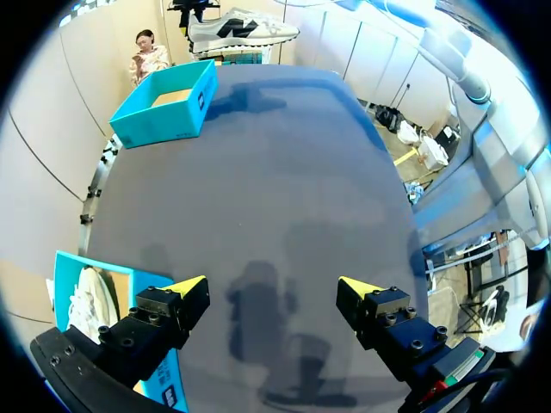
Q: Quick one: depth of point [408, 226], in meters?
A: Point [408, 226] sits about 0.416 meters away.
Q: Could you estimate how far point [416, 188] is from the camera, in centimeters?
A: About 97.5 centimeters from the camera.
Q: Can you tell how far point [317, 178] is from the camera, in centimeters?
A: Around 45.4 centimeters.
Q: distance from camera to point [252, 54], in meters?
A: 1.435 meters or so.
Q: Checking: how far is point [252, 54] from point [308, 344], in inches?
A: My estimate is 90.7 inches.
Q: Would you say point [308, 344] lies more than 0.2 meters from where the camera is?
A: yes
